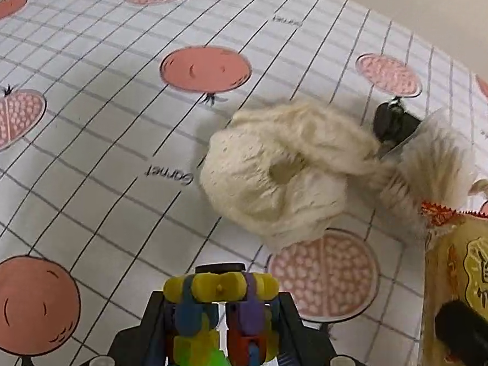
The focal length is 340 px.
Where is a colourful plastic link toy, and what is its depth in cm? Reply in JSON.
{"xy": [196, 360], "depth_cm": 9.2}
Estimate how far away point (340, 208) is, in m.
0.178
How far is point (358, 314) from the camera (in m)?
0.184
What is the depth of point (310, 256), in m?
0.197
